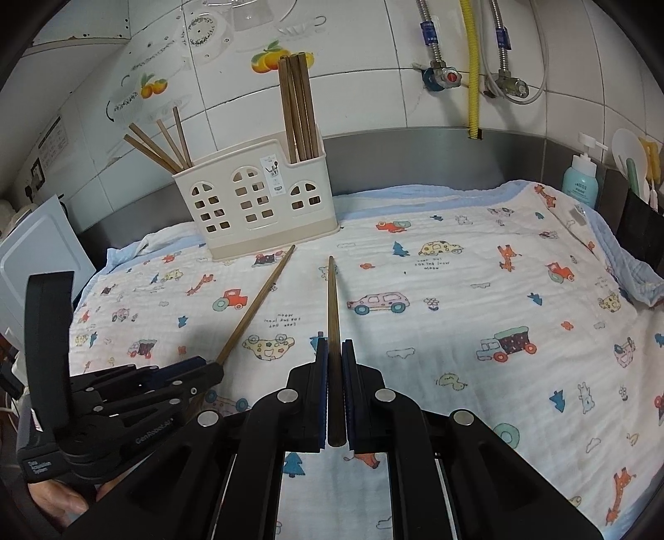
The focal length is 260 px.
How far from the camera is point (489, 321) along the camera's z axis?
0.189m

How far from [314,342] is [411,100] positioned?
39.8 cm

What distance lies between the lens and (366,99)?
332 millimetres

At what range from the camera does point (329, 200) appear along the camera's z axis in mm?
317

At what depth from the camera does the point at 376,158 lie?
1.236 ft

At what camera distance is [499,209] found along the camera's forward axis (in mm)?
325

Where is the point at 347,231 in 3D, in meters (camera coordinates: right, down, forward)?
(0.022, -0.069, 0.340)

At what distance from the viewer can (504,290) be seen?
0.209 m

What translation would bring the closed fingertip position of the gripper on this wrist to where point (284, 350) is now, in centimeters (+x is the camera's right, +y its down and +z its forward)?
(-4.0, 2.1, 7.9)

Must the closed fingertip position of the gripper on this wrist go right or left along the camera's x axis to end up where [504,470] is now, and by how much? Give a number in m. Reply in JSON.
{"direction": "right", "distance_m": 0.045}

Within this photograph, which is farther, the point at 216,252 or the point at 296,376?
the point at 216,252

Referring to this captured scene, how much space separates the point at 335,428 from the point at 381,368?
10.1cm

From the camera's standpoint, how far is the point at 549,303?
0.183 metres

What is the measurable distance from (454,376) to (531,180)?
47.1cm

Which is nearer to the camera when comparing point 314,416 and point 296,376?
point 314,416

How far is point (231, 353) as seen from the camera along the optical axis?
216 millimetres

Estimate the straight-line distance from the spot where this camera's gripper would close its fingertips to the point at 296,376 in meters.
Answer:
0.037

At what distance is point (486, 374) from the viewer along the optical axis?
0.510 feet

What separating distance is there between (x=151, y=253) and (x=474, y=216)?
590 mm

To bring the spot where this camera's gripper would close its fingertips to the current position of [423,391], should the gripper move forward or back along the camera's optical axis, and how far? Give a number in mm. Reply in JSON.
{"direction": "forward", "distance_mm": 31}

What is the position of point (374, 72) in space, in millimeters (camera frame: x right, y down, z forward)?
(68, -334, 299)

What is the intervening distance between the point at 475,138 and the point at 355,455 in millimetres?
473

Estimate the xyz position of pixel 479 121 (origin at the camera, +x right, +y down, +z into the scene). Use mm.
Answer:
(266, -288, 334)

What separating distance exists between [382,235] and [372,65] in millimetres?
285

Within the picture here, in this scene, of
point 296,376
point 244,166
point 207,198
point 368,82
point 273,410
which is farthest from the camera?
point 368,82

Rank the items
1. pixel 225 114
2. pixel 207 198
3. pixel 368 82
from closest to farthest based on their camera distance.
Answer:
1. pixel 207 198
2. pixel 368 82
3. pixel 225 114

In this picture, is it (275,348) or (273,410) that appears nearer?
(273,410)
